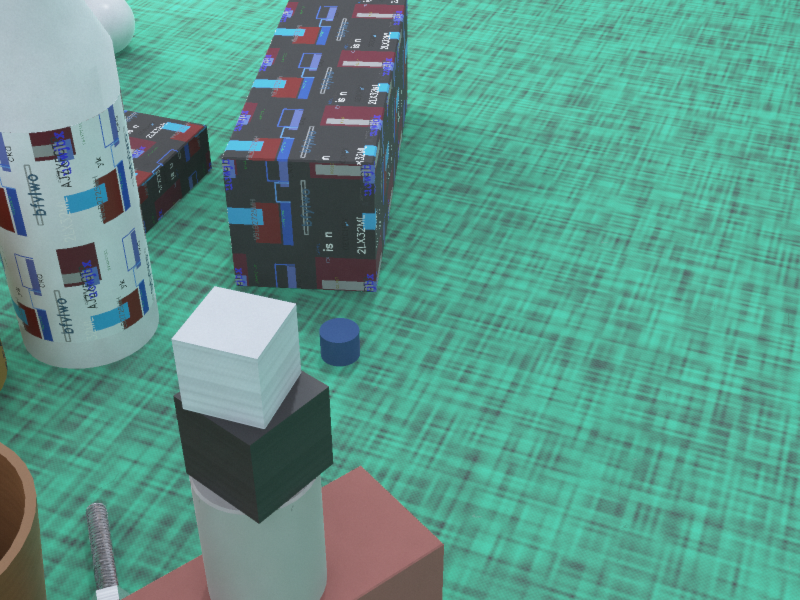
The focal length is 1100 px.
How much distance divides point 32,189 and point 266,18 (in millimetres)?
410

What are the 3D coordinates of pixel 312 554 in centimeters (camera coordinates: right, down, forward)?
(-2.6, 7.5, 32.4)

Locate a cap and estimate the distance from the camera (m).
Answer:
[339, 342], 0.487 m

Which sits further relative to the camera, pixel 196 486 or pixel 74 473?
pixel 74 473

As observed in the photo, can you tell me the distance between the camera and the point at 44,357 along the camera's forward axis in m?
0.495

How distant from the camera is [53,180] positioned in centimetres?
43.7

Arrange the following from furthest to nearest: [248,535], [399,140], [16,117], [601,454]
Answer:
[399,140] → [601,454] → [16,117] → [248,535]

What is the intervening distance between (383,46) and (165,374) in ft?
0.729

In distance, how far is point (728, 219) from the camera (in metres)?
0.591

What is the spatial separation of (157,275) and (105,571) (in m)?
0.195

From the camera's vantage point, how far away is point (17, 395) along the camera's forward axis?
1.577 ft

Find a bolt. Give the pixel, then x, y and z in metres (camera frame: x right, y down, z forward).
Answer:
[103,554], at (-0.107, 0.092, 0.398)

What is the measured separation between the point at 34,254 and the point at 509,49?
1.359 ft

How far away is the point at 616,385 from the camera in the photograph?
1.589 feet

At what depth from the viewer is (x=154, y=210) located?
1.916 ft

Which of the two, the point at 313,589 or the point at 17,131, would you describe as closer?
the point at 313,589

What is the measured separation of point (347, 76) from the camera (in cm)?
56.7

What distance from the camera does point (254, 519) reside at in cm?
29.7

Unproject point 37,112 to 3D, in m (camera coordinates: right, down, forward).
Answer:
(-0.138, -0.071, 0.419)
